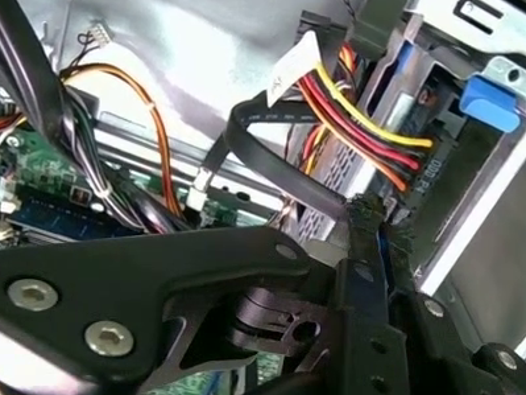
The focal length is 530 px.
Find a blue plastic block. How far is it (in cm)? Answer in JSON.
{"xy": [484, 101], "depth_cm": 14.2}
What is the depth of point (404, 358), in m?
0.093
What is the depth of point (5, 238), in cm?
29.8
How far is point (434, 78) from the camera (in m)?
0.155
